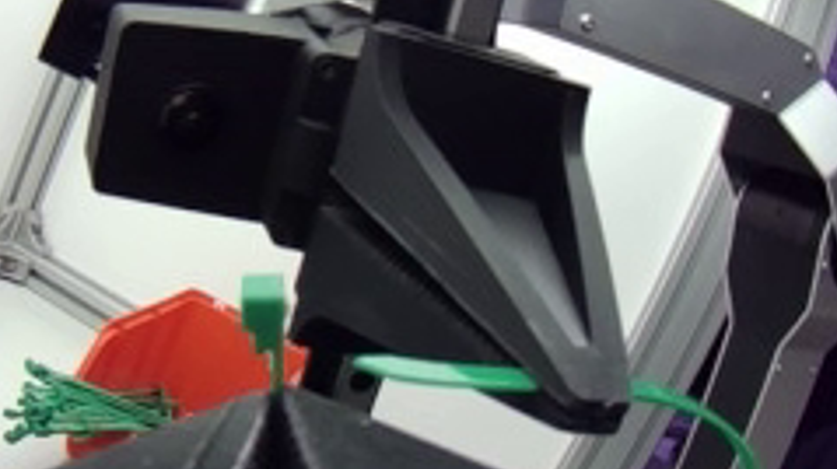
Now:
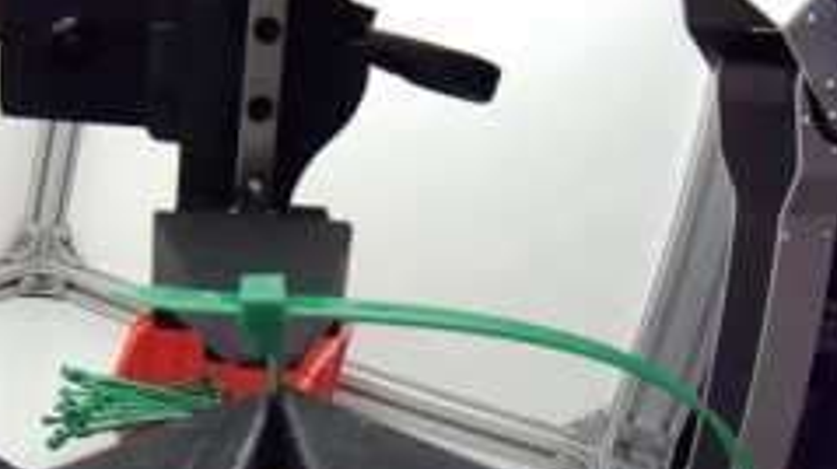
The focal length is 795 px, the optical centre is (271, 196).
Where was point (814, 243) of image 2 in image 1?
[799, 376]
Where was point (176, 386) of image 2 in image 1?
[131, 396]
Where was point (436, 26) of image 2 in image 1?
hidden
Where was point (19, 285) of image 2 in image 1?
out of view
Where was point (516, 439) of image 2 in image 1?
out of view
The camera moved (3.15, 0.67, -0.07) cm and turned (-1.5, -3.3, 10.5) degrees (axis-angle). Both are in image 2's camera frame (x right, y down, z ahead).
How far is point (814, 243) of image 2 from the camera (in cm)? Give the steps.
Match in image 1: (799, 376)
Lens distortion: too large to triangulate
Estimated depth ≈ 32.7 cm
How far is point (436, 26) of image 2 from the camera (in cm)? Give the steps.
Match in image 1: hidden, so can't triangulate
Estimated depth ≈ 79.1 cm
